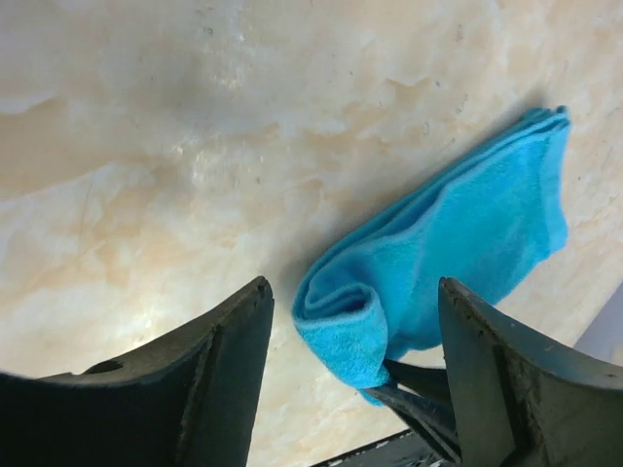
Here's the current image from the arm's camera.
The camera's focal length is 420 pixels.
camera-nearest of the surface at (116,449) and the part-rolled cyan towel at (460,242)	the surface at (116,449)
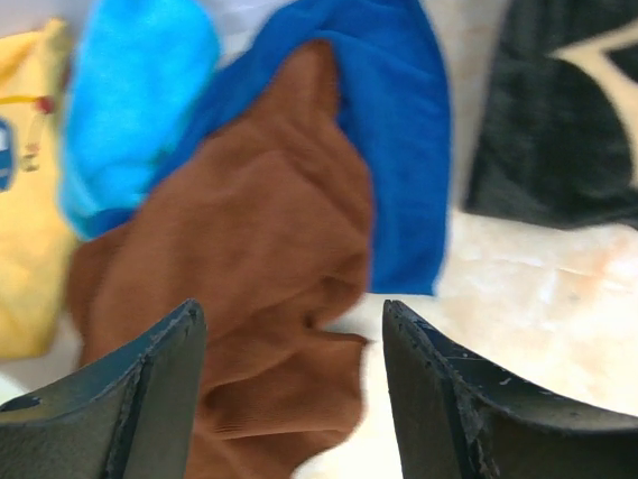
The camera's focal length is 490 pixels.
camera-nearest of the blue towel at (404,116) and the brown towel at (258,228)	the brown towel
